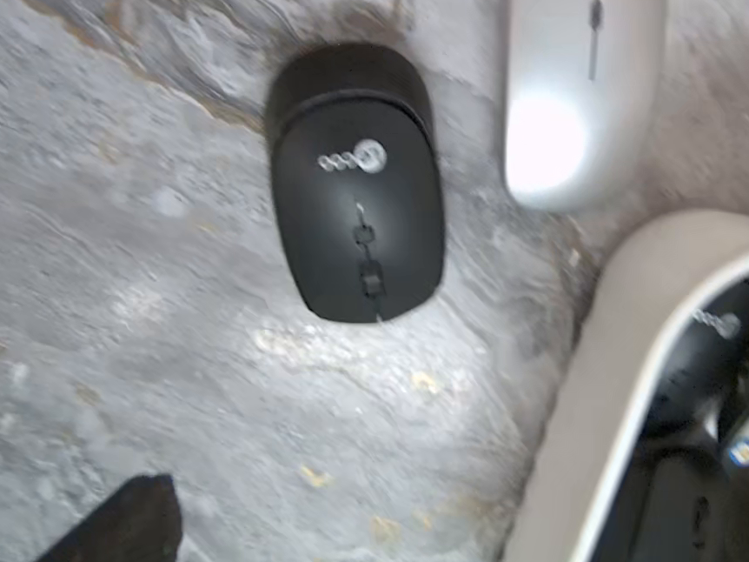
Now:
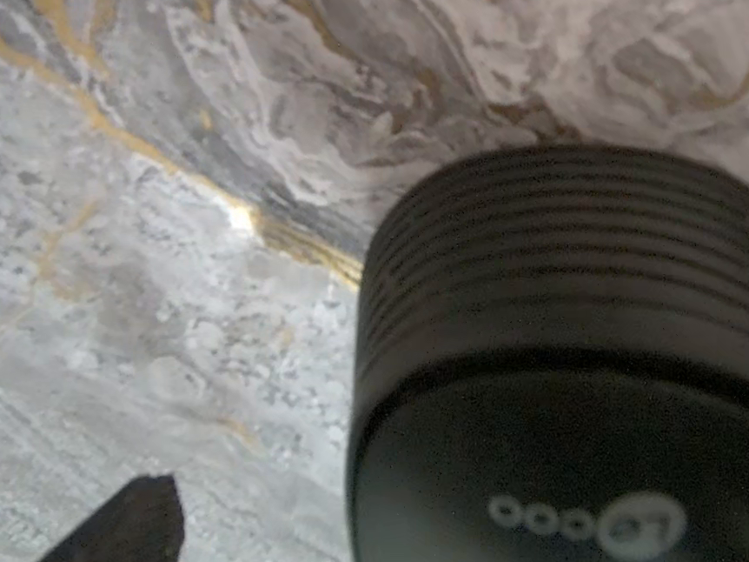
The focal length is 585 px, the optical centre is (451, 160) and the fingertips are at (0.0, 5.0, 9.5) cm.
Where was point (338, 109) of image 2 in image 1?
[240, 50]
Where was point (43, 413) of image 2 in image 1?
[96, 238]
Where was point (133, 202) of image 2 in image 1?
[149, 106]
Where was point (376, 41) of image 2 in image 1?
[254, 21]
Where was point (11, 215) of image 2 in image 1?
[87, 123]
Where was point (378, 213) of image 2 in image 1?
[262, 95]
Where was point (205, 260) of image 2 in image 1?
[184, 130]
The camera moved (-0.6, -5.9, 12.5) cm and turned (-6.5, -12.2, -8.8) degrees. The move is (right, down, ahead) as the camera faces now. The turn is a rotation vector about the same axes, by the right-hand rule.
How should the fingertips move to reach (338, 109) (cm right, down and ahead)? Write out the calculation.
Same point in image 1: (240, 50)
Lens distortion: small, but non-square pixels can throw off triangulation
Depth ≈ 7.9 cm
Right of the camera = (x − centre x) × depth / focal length = (338 − 451) × 7.9 / 585 = -1.5 cm
Down from the camera = (y − centre y) × depth / focal length = (109 − 160) × 7.9 / 585 = -0.7 cm
Offset = (right, down, depth) − fingertips = (-1.5, -0.7, 7.9) − (0.0, 5.0, 9.5) = (-1.5, -5.7, -1.6) cm
Would the fingertips close on that exact spot? no
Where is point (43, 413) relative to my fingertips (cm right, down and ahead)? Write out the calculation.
Same point in image 1: (96, 238)
Lens distortion: small
Without the rotation = (96, 238) rotated by (6.5, 12.2, 8.8) degrees = (248, 126)
Disparity in y = 126 − 413 = -287 px
Pixels from centre = 126 − 160 = -34 px
Depth = (focal length × move down − pixels from centre × move ahead) / disparity = (585 × (-5.9) − (-34) × 12.5) / (-287) = (-3451.5 − (-425)) / (-287) = -3026.5 / (-287) = 10.5 cm
Right of the camera ≈ -7.3 cm
Down from the camera ≈ 4.2 cm
Offset = (right, down, depth) − fingertips = (-7.3, 4.2, 10.5) − (0.0, 5.0, 9.5) = (-7.3, -0.8, 1.0) cm
Would the fingertips close on that exact spot? no
